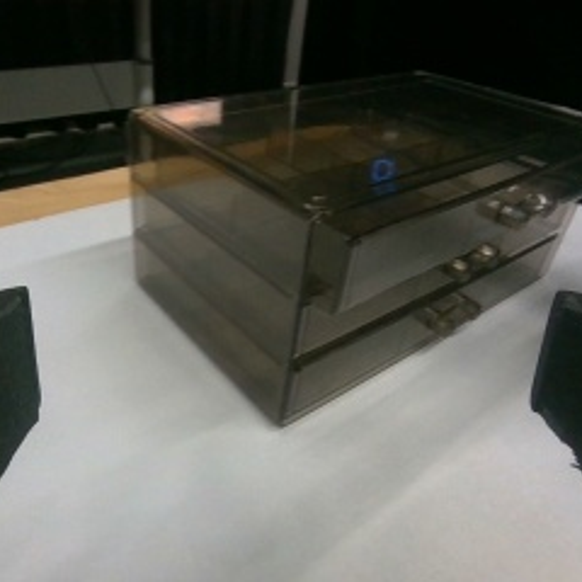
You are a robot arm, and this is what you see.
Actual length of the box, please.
Approximately 26.2 cm
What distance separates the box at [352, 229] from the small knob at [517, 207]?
Approximately 10.4 cm
